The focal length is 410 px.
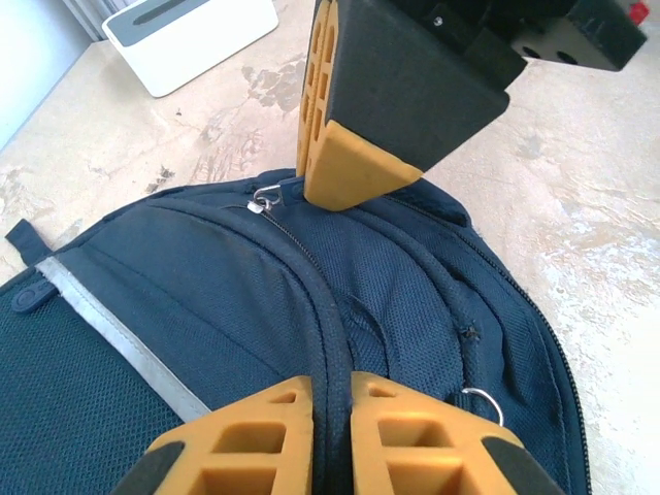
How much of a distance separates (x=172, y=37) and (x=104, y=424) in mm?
408

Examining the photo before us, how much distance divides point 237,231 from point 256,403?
0.08 m

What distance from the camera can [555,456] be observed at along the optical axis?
140 mm

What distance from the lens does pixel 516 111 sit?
11.82 inches

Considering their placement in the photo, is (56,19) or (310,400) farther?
(56,19)

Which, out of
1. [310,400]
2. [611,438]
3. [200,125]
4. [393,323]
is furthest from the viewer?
[200,125]

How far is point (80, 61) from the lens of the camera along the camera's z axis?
1.952ft

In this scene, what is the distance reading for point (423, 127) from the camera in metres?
0.11

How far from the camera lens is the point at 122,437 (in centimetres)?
13.5

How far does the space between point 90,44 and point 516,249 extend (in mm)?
761

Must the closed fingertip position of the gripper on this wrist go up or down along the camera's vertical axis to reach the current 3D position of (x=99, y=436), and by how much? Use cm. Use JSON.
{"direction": "down", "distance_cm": 3.1}

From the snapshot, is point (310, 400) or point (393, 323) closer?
point (310, 400)

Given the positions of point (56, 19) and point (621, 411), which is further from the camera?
point (56, 19)

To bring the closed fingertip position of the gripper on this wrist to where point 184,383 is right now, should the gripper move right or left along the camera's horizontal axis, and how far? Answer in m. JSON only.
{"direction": "left", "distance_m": 0.049}

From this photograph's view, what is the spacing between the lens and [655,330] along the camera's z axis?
195 mm

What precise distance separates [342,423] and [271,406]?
0.044 feet

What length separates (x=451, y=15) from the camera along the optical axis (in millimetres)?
98

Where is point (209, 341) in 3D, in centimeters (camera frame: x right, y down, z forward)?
(-4.0, 3.2, 13.9)

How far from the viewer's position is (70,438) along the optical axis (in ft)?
0.46

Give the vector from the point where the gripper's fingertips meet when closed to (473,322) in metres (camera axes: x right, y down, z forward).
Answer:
(0.045, -0.011, 0.036)

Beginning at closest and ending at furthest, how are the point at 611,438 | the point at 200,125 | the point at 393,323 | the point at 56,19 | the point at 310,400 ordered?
the point at 310,400
the point at 393,323
the point at 611,438
the point at 200,125
the point at 56,19

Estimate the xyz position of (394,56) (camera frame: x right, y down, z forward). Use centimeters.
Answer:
(1.7, -4.9, 10.3)

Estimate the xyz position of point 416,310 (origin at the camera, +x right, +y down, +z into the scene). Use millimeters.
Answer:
(28, 20, 128)

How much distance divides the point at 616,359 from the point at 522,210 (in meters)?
0.10

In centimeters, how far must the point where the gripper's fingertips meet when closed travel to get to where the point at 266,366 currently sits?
4.0

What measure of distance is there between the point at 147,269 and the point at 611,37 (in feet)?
0.54

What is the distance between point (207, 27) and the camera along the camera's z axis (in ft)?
1.43
